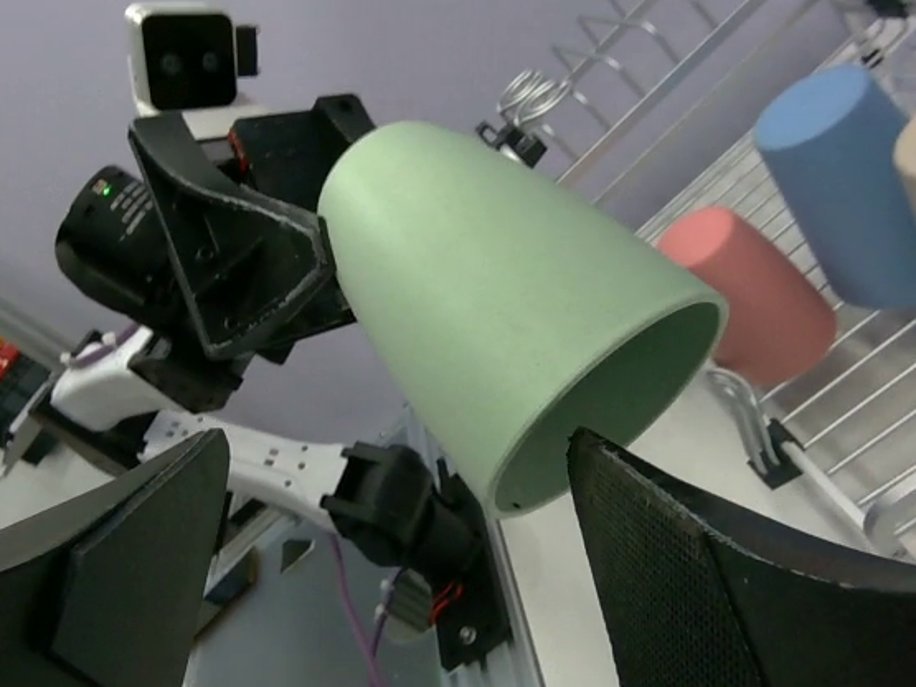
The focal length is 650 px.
1. In the left-right direction, how far is the dish rack near <837, 426> from the fingers?
right by 11.1 inches
2. What is the distance between the camera and the dish rack near <837, 426>?
about 16.3 inches
